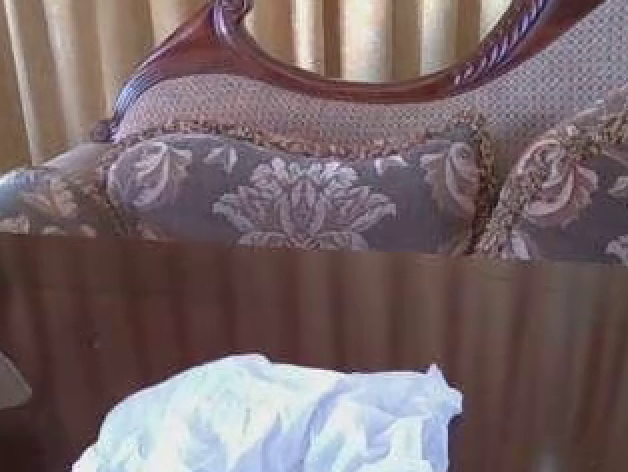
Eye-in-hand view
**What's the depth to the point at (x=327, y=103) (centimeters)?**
157.7 centimeters from the camera.

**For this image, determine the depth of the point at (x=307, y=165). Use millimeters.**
I'd estimate 1412 millimeters.

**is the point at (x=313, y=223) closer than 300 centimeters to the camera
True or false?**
True

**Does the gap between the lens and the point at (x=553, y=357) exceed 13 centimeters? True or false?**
True

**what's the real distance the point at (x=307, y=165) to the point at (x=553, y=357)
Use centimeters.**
Best guess: 112.4 centimeters.

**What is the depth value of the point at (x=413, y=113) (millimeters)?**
I'd say 1501 millimeters.

